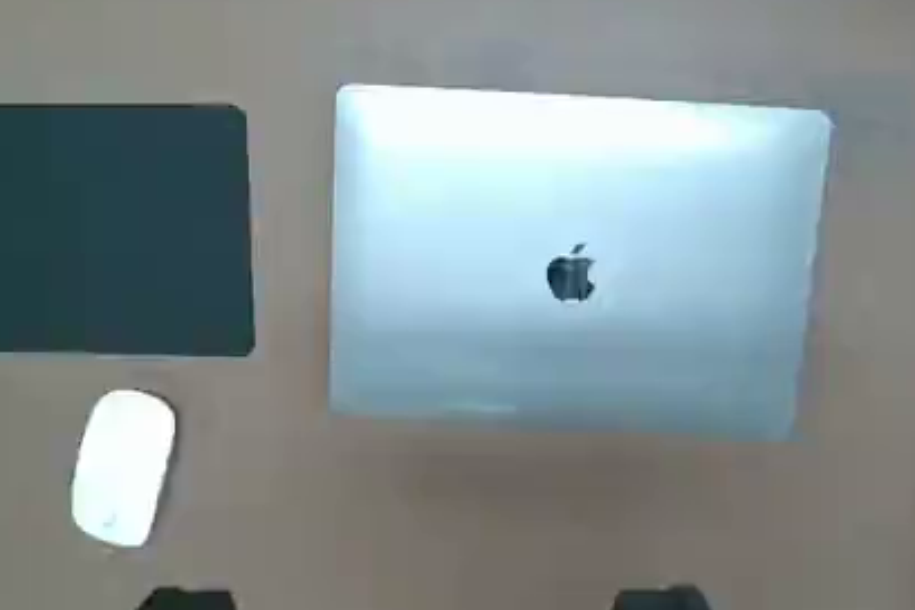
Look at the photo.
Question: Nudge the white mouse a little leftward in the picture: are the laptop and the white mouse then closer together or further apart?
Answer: further apart

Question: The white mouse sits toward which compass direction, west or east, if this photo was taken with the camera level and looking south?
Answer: east

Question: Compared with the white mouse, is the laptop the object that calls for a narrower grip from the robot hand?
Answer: no

